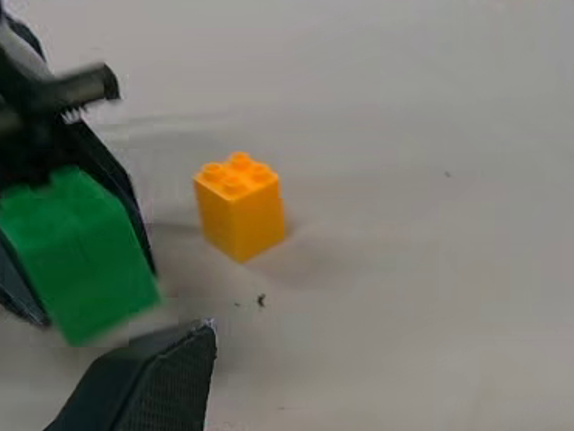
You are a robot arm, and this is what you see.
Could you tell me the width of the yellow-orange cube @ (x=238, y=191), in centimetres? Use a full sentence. The breadth of the yellow-orange cube @ (x=238, y=191) is about 4.0 cm.
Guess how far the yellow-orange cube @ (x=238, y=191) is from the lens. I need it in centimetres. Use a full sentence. The distance from the camera to the yellow-orange cube @ (x=238, y=191) is 27.9 cm.
